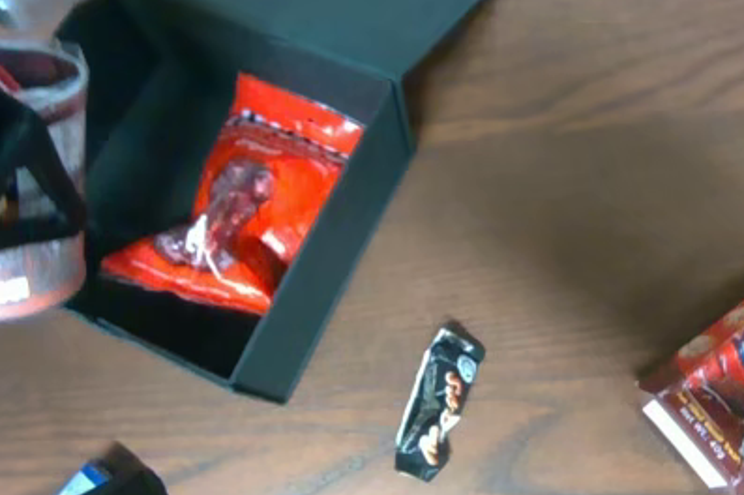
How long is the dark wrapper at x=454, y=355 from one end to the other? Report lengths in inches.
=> Judging from the image, the dark wrapper at x=454, y=355 is about 3 inches long.
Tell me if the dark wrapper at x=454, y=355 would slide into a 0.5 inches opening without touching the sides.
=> no
